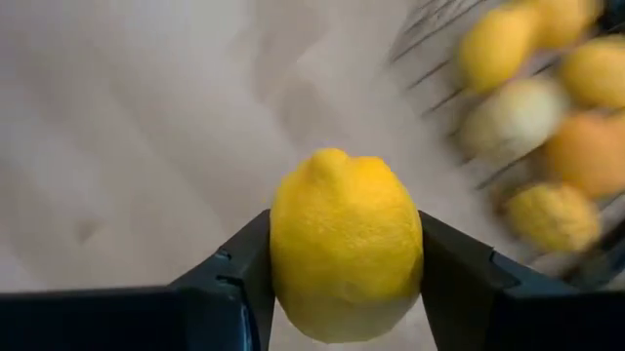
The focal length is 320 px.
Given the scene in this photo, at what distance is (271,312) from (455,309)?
0.048m

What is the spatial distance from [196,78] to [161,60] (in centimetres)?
3.2

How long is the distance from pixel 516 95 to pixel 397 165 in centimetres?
10.1

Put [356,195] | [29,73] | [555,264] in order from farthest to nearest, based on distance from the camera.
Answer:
[555,264], [29,73], [356,195]

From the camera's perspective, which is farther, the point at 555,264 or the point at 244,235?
the point at 555,264

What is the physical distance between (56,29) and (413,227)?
0.323m

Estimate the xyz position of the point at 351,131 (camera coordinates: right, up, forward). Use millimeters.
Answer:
(33, 38, 274)

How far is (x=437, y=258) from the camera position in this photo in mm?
81

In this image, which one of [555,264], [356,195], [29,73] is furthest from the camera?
[555,264]

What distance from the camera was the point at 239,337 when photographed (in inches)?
2.42

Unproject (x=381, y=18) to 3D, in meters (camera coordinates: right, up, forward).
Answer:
(0.060, 0.137, 0.276)

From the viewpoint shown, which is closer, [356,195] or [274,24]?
[356,195]

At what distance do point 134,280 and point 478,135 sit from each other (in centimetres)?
30.8

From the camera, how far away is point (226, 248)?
7.8 cm

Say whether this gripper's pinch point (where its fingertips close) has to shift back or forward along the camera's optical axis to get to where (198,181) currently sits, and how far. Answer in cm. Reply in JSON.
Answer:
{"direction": "forward", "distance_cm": 15.6}

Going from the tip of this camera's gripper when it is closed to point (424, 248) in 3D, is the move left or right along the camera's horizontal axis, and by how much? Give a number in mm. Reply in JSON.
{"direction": "right", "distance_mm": 20}

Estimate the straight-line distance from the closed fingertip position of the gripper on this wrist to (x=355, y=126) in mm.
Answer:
178

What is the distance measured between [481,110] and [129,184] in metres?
0.292

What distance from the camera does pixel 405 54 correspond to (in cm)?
27.7

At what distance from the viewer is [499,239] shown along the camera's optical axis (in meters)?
0.282

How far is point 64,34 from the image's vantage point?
0.259 m

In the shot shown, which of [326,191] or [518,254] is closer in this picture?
[326,191]

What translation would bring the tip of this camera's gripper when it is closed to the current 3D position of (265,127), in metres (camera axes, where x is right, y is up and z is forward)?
(-0.050, 0.059, 0.160)

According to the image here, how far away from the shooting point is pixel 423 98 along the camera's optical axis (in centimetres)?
27.8

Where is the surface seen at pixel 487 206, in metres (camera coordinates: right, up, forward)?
(0.156, -0.028, 0.282)

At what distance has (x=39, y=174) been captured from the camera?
257 millimetres

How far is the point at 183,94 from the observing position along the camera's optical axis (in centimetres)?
26.5
